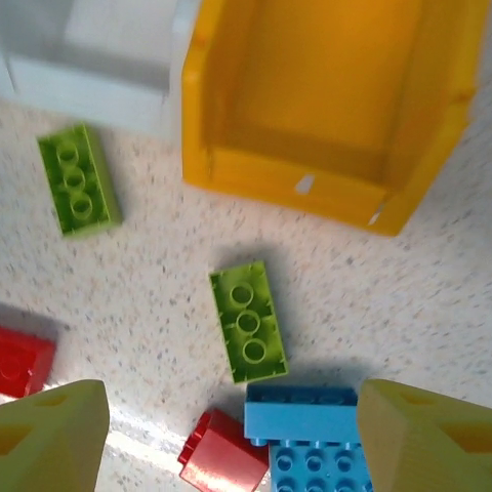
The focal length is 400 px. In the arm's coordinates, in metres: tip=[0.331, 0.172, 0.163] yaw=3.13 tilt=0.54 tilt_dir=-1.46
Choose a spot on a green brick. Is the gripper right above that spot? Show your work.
Green brick: pixel (241, 289)
Going straight down, the gripper lands at: (248, 330)
Gap right in the image ≈ -0.003 m
Gap up in the image ≈ 0.023 m
Image right, in the arm's axes = (cos(yaw), sin(yaw)) = (cos(3.13), sin(3.13)) = (-1.000, 0.012)
Image up, in the arm's axes = (-sin(yaw), cos(yaw)) = (-0.012, -1.000)
Move = gap right · image right + gap up · image up = -0.003 · (-1.000, 0.012) + 0.023 · (-0.012, -1.000) = (0.003, -0.023) m
New position = tip + move = (0.331, 0.172) + (0.003, -0.023) = (0.334, 0.149) m
Distance to move = √(0.003² + (-0.023)²) = 0.023 m
Lined up (within 0.02 m)? 0.023 ≥ 0.02, so no
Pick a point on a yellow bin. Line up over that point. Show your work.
Yellow bin: pixel (325, 107)
Going straight down, the gripper lands at: (248, 330)
Gap right in the image ≈ 0.048 m
Gap up in the image ≈ 0.134 m
Image right, in the arm's axes = (cos(yaw), sin(yaw)) = (cos(3.13), sin(3.13)) = (-1.000, 0.012)
Image up, in the arm's axes = (-sin(yaw), cos(yaw)) = (-0.012, -1.000)
Move = gap right · image right + gap up · image up = 0.048 · (-1.000, 0.012) + 0.134 · (-0.012, -1.000) = (-0.050, -0.133) m
New position = tip + move = (0.331, 0.172) + (-0.050, -0.133) = (0.281, 0.039) m
Distance to move = √((-0.050)² + (-0.133)²) = 0.142 m
Already lined up (within 0.02 m)? 0.142 ≥ 0.02, so no
